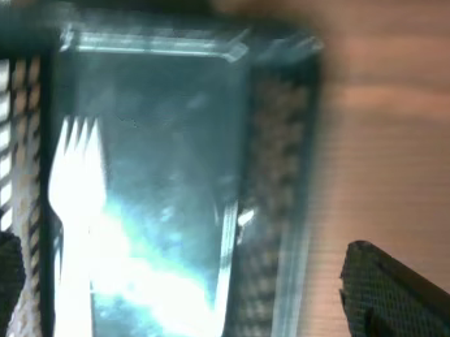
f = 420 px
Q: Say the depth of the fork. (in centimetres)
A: 22.2cm
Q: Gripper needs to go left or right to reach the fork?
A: left
